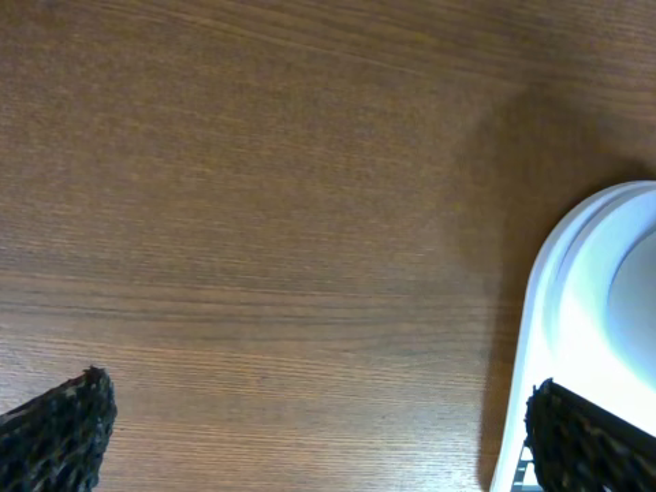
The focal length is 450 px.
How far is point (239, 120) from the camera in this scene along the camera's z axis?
0.247 metres

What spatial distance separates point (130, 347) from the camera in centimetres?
24.9

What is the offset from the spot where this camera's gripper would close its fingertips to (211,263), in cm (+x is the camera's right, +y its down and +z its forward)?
(-6.5, -2.4, 15.6)

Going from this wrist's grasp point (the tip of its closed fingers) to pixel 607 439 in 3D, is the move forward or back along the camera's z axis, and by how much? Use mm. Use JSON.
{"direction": "back", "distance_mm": 25}

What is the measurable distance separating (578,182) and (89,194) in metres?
0.293

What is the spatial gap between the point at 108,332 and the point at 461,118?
0.239 m

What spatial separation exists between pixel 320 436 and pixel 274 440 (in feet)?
0.093

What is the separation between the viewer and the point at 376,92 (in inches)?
10.13

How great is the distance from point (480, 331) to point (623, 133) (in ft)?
0.522

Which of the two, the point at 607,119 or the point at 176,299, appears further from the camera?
the point at 607,119

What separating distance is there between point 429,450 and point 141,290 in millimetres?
204

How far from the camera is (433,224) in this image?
0.887 feet

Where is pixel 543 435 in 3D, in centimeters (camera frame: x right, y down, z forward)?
(4.4, 3.9, 8.9)

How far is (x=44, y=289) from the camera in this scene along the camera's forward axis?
9.40 inches

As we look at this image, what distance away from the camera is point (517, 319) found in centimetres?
28.5

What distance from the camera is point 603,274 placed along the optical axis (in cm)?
24.5

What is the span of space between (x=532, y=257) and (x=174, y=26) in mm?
252

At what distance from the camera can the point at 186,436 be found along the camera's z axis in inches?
10.19

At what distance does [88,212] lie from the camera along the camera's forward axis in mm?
239

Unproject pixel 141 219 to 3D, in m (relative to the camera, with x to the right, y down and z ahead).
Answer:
(-0.102, -0.015, 0.243)

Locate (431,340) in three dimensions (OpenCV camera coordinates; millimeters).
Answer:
(65, 59, 277)

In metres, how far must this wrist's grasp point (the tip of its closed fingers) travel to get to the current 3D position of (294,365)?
0.175

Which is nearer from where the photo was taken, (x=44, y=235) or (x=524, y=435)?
(x=44, y=235)

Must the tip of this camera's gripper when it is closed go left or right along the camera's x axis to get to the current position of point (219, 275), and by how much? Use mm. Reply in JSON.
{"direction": "left", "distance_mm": 61}

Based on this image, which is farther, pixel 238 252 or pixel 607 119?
pixel 607 119
